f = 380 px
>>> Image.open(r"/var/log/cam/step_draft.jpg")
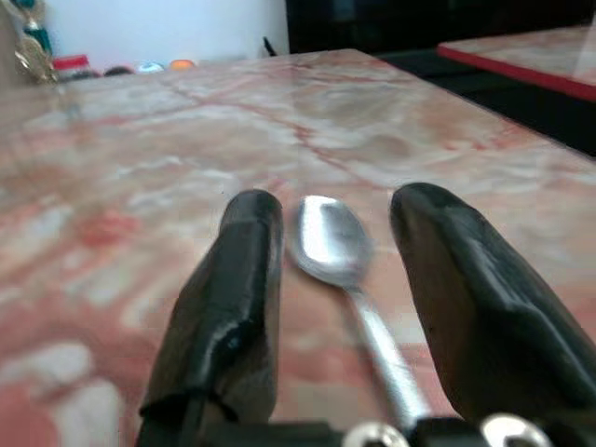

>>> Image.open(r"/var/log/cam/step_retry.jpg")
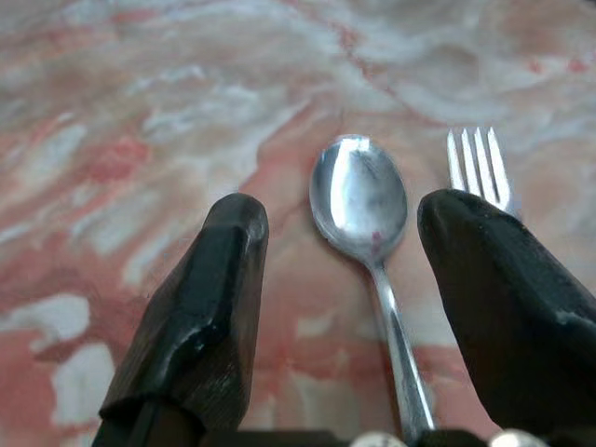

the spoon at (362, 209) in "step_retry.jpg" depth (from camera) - 155 mm.
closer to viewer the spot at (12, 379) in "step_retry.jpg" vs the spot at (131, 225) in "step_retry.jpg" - The spot at (12, 379) in "step_retry.jpg".
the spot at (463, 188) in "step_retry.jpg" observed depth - 174 mm.
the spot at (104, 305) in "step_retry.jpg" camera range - 157 mm.
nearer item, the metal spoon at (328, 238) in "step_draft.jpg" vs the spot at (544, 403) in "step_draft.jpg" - The spot at (544, 403) in "step_draft.jpg".
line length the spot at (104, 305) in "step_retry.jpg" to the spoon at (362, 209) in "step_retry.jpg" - 116 mm.
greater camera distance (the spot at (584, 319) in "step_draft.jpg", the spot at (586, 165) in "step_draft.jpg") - The spot at (586, 165) in "step_draft.jpg".
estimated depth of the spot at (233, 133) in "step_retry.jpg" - 236 mm.
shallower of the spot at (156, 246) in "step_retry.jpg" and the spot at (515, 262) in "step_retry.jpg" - The spot at (515, 262) in "step_retry.jpg".
